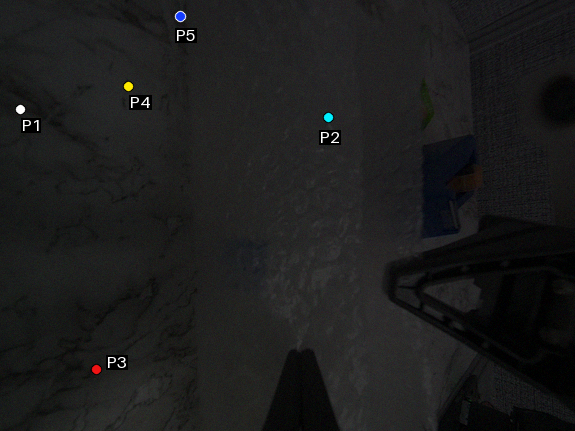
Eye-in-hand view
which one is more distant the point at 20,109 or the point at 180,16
The point at 180,16
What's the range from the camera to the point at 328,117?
About 88 mm
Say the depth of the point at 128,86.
About 121 mm
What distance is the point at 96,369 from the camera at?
About 107 mm
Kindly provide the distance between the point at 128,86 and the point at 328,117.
About 98 mm
